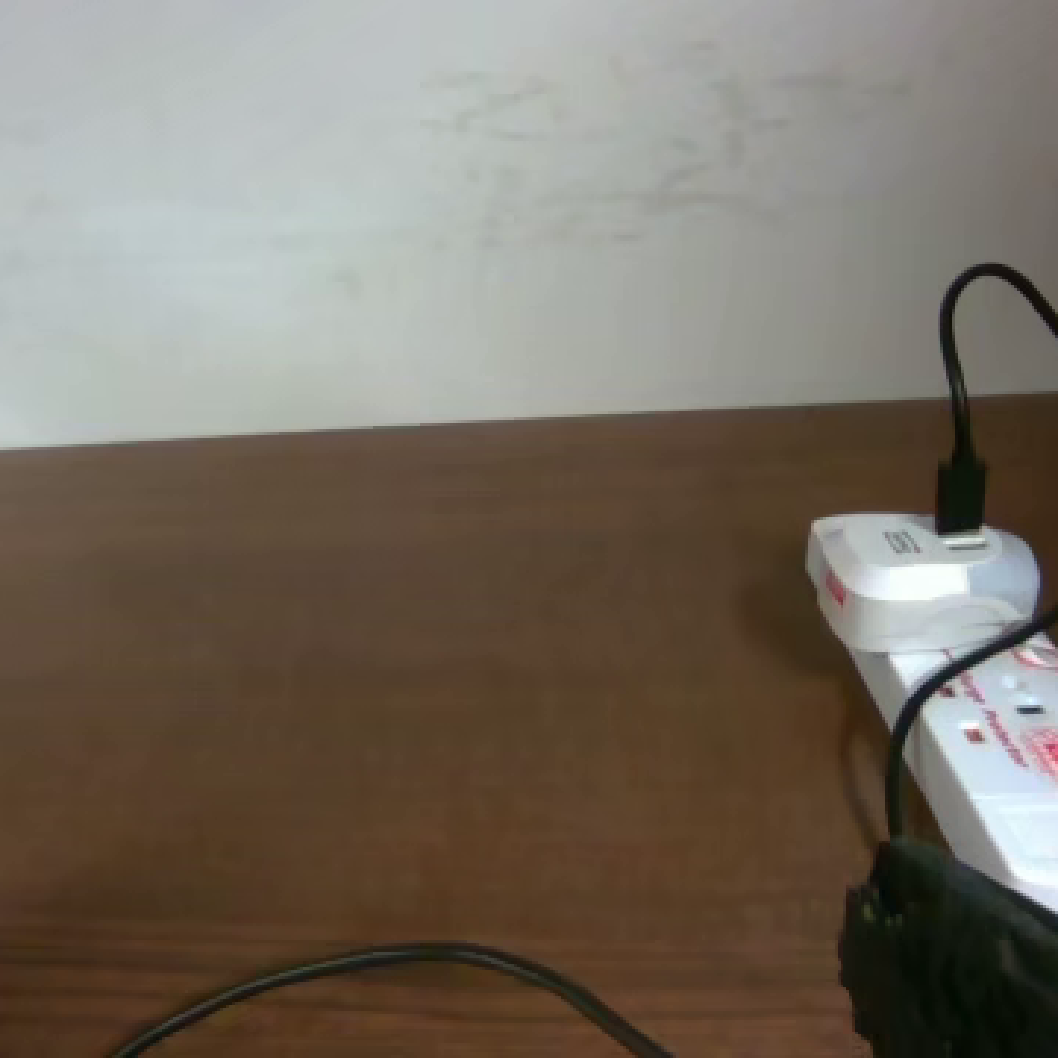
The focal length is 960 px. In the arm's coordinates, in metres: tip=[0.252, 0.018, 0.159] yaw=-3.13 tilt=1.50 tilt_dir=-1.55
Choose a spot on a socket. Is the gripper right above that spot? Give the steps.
Socket: pixel (1024, 780)
Where the gripper would land: below the picture
Offset right in the picture ~ 0.173 m
Offset up in the picture ~ 0.153 m
Picture right, in the arm's axes = (cos(yaw), sin(yaw)) = (cos(-3.13), sin(-3.13)) = (-1.000, -0.012)
Picture up, in the arm's axes = (-sin(yaw), cos(yaw)) = (0.012, -1.000)
Move = offset right * picture right + offset up * picture up = 0.173 * (-1.000, -0.012) + 0.153 * (0.012, -1.000) = (-0.171, -0.155) m
New position = tip + move = (0.252, 0.018) + (-0.171, -0.155) = (0.081, -0.137) m
Length of the move = sqrt((-0.171)**2 + (-0.155)**2) = 0.231 m
Lined up (within 0.02 m)? 0.231 >= 0.02, so no
